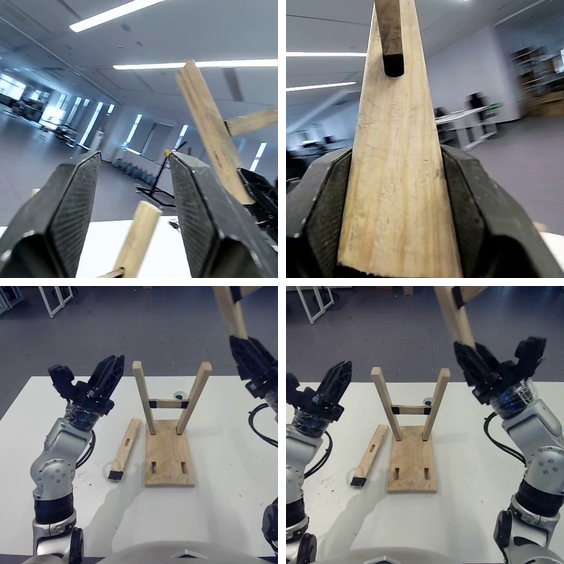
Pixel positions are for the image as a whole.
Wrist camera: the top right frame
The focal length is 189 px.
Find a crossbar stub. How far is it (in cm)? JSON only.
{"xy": [387, 15], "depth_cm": 9.5}
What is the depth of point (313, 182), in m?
0.064
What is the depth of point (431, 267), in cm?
6.2
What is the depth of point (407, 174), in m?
0.079
